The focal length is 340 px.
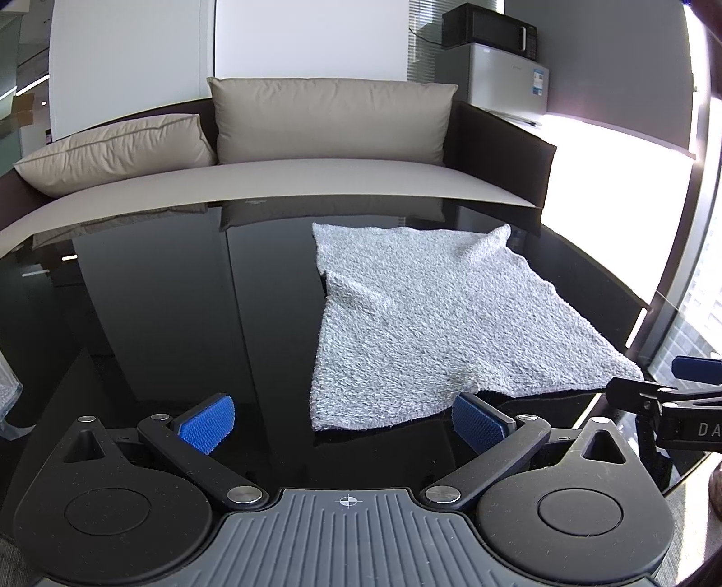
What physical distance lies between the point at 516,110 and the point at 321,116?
3.126 ft

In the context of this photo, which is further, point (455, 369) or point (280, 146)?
point (280, 146)

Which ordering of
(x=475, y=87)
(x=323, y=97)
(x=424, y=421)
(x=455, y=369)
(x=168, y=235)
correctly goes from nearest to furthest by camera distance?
(x=424, y=421), (x=455, y=369), (x=168, y=235), (x=323, y=97), (x=475, y=87)

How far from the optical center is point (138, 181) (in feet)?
3.093

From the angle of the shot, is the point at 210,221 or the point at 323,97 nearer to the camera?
the point at 210,221

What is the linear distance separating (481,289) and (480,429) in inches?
9.05

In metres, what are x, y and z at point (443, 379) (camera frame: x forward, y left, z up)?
(0.216, -0.064, -0.043)

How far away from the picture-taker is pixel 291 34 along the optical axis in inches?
43.69

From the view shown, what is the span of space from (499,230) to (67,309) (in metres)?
0.549

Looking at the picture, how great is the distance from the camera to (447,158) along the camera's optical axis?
1.299 m

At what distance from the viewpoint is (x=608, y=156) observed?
0.959 m

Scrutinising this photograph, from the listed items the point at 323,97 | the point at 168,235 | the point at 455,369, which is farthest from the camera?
the point at 323,97

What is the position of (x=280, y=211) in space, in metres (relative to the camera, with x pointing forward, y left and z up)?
(0.507, 0.103, 0.161)

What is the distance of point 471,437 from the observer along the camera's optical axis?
11.7 cm

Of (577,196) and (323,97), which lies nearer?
(323,97)

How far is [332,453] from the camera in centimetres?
17.4

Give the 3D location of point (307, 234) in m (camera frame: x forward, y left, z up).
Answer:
(0.428, 0.050, 0.104)

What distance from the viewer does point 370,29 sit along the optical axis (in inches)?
44.03

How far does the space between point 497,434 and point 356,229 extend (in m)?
0.375

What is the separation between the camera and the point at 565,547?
3.9 centimetres

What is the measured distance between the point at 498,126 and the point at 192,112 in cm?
120.9

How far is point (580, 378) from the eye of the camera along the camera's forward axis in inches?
8.30

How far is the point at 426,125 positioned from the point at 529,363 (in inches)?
47.54
